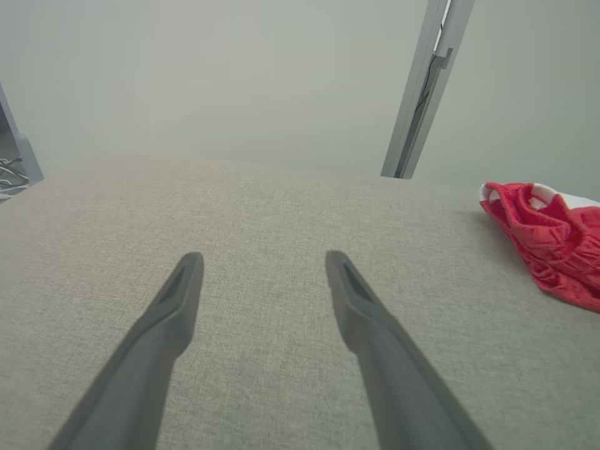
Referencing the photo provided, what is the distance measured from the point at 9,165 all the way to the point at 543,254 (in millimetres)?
1540

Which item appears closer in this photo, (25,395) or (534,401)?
(25,395)

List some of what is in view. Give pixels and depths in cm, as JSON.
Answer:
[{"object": "garment", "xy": [570, 250], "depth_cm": 22.6}, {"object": "metal post", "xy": [426, 94], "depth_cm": 61.1}]

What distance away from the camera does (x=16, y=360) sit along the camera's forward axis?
0.151 meters

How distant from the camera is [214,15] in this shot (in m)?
0.557

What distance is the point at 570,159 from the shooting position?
0.639 meters

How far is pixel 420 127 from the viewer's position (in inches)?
25.23

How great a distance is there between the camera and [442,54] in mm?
574

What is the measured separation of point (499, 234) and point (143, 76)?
2.236ft

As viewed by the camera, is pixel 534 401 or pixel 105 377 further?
pixel 534 401

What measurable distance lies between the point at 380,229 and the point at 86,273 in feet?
0.804

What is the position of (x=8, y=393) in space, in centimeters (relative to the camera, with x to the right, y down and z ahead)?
(-15.2, 8.8, 13.7)

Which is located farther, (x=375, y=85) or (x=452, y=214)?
(x=375, y=85)

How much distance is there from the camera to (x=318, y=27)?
21.98 inches

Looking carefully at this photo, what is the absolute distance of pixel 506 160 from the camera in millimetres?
656

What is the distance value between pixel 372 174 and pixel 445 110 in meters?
0.178

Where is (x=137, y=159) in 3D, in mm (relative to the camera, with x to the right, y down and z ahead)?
(-216, -88, 392)

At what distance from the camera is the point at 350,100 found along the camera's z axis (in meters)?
0.619
